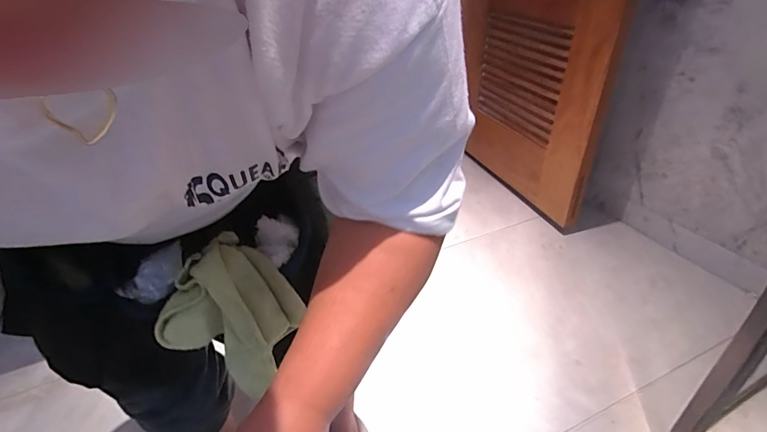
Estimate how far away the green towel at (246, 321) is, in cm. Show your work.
Edges: (184, 264), (297, 328)
Physical size ≈ 13.5 cm
Size in pixels = √((297 − 184)² + (328 − 264)²) = 130 px
Focal length ≈ 420 px
Depth = focal length × physical size / size in pixels = 420 × 13.5 / 130 = 43.6 cm
